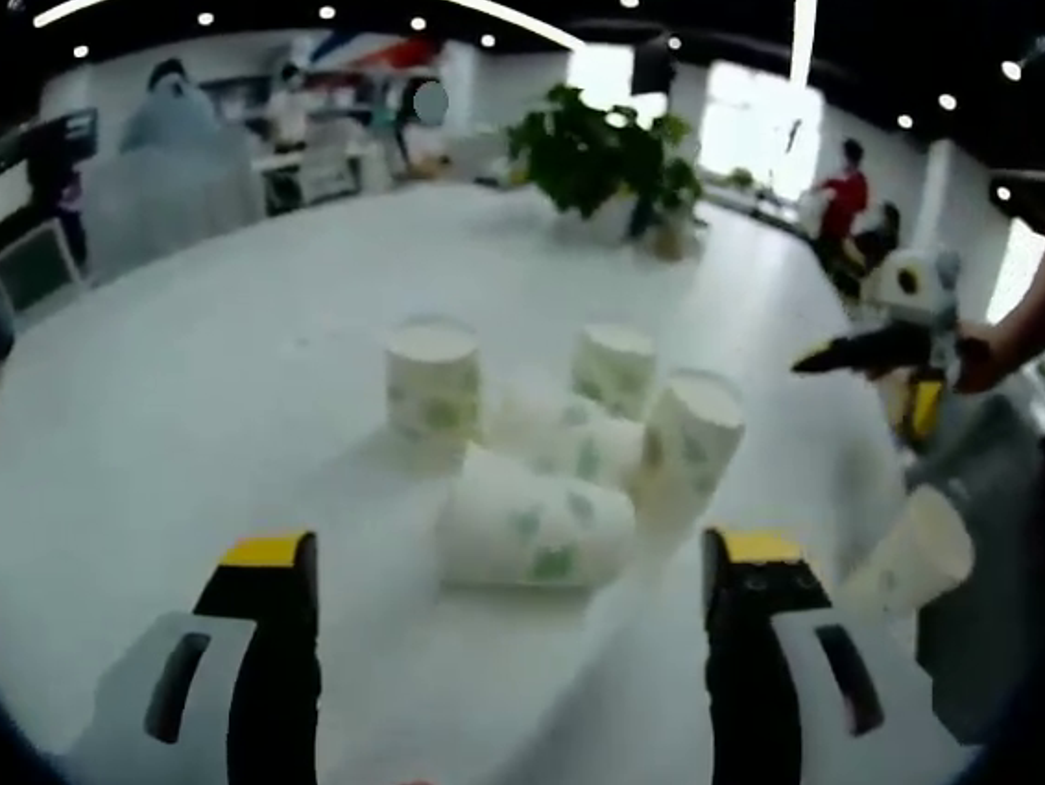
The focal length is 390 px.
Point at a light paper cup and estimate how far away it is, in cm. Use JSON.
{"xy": [432, 361], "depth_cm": 20.5}
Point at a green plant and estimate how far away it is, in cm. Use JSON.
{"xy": [584, 154], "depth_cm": 58.7}
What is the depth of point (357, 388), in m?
0.307
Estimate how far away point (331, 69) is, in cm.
351.2
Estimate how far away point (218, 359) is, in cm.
31.9
